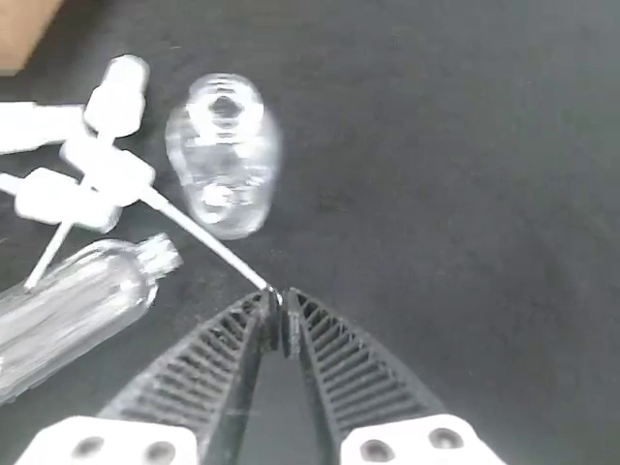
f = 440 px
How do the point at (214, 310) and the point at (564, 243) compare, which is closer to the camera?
point at (214, 310)

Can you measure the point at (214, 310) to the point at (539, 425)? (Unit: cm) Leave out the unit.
18.9

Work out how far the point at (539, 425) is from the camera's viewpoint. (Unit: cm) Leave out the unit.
24.2

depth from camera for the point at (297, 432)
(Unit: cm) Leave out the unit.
21.8

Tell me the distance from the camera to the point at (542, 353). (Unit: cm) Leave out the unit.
25.2

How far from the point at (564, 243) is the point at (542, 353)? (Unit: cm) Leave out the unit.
6.9

